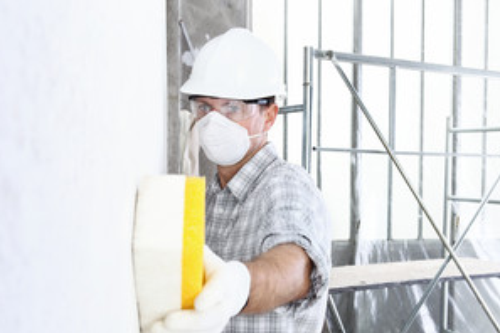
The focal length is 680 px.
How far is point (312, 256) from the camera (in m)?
1.37
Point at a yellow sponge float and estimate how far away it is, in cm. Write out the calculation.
Location: (169, 244)
Edge pixels: (162, 317), (174, 175)
Span in pixels = √((174 − 162)² + (317 − 175)²) = 143 px
Physical span ≈ 18.0 cm
Distance from the camera = focal length × physical span ÷ span in pixels = 680 × 18.0 ÷ 143 = 85.6 cm
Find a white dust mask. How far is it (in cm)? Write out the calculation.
Location: (223, 138)
Edge pixels: (201, 120), (243, 155)
Span in pixels = √((243 − 201)² + (155 − 120)²) = 55 px
Physical span ≈ 14.1 cm
Distance from the camera = focal length × physical span ÷ span in pixels = 680 × 14.1 ÷ 55 = 174.3 cm
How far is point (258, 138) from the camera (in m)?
1.78
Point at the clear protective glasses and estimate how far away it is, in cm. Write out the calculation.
Location: (228, 106)
Edge pixels: (191, 106), (271, 101)
Span in pixels = √((271 − 191)² + (106 − 101)²) = 80 px
Physical span ≈ 21.0 cm
Distance from the camera = focal length × physical span ÷ span in pixels = 680 × 21.0 ÷ 80 = 178.5 cm
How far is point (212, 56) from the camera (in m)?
1.79
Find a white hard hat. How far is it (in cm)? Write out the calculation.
Location: (236, 69)
Edge pixels: (192, 71), (281, 66)
Span in pixels = √((281 − 192)² + (71 − 66)²) = 89 px
Physical span ≈ 23.4 cm
Distance from the camera = focal length × physical span ÷ span in pixels = 680 × 23.4 ÷ 89 = 178.8 cm
